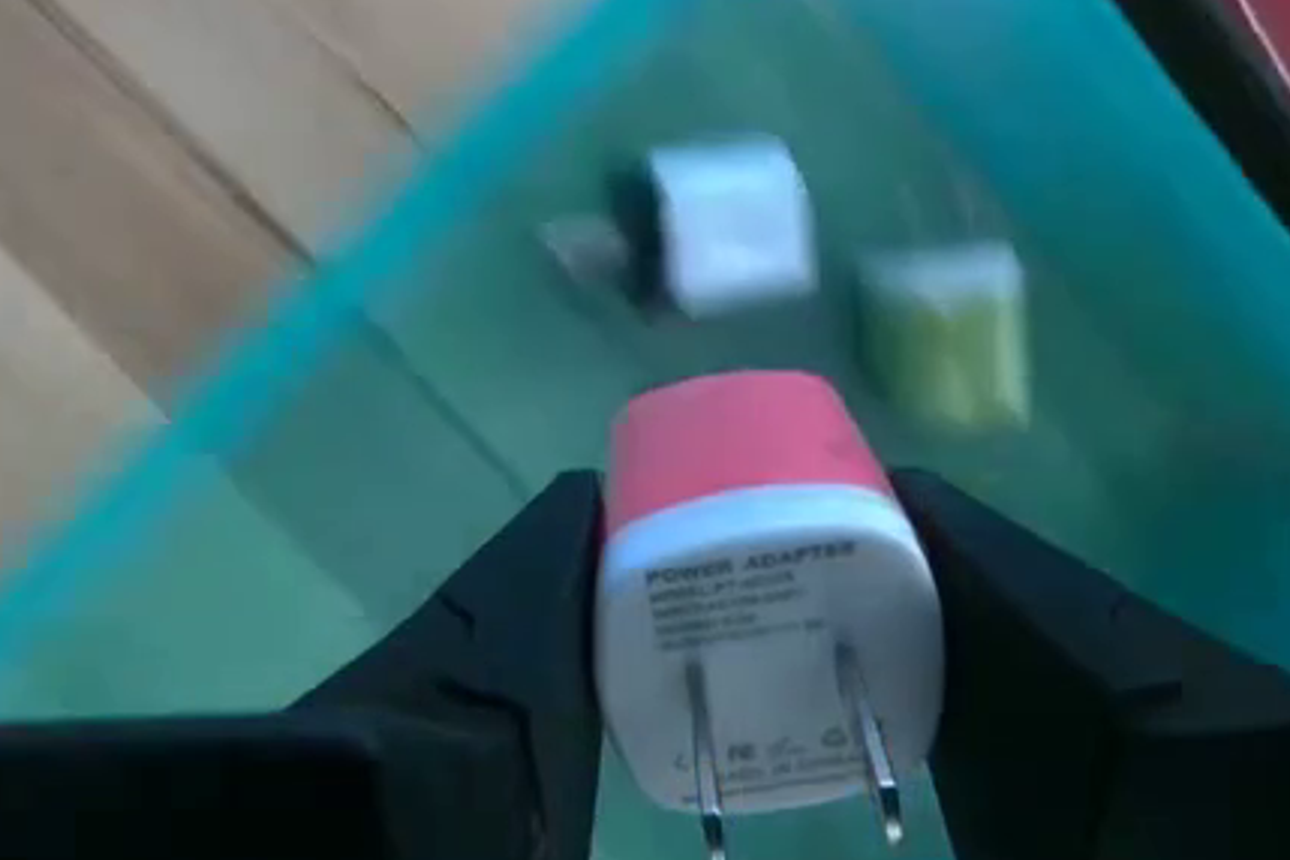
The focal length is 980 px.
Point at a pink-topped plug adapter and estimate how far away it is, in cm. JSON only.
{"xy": [765, 587], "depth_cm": 7.9}
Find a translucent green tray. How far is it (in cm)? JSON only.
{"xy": [1195, 401], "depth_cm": 24.2}
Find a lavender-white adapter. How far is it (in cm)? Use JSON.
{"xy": [726, 221], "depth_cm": 19.0}
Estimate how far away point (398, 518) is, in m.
0.208
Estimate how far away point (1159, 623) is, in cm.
7.0
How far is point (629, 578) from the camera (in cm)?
7.8
